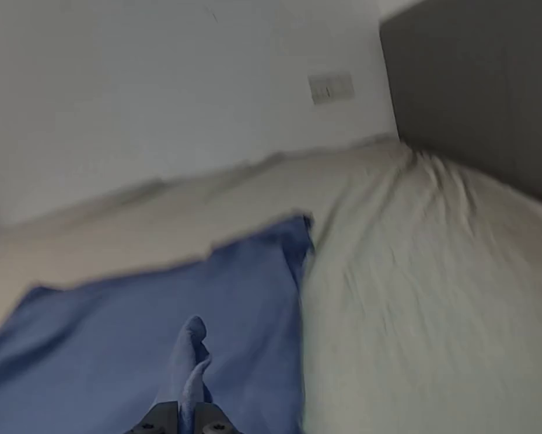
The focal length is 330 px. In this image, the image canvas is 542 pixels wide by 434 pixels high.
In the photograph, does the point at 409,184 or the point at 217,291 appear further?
the point at 409,184

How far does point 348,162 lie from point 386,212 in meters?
0.459

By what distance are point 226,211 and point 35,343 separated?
0.565 m

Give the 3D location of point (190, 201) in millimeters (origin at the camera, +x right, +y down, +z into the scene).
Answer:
(-253, -53, 1030)

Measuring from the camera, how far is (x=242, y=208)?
86.7 cm

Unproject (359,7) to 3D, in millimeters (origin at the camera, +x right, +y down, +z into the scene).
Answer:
(400, -855, 1194)

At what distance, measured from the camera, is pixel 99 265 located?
0.690m

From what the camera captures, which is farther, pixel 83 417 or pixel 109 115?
pixel 109 115

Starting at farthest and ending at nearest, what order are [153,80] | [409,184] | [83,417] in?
[153,80]
[409,184]
[83,417]

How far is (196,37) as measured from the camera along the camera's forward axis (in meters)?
1.209

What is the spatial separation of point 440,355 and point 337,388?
122 mm

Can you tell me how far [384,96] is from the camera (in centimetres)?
132.2

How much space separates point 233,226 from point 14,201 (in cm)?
138.8

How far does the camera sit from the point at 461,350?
0.315m

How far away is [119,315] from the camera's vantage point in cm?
45.6

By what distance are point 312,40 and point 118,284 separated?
1.181 meters

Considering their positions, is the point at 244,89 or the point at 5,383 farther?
the point at 244,89

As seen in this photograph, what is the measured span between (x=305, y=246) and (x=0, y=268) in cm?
96.7

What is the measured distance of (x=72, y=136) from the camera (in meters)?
1.295

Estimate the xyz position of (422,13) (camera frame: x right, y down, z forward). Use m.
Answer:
(0.480, -0.609, 0.837)

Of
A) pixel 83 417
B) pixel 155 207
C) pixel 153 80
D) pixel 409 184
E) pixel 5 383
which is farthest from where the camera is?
pixel 153 80

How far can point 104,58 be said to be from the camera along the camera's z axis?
3.924 ft

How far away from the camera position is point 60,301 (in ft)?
1.659
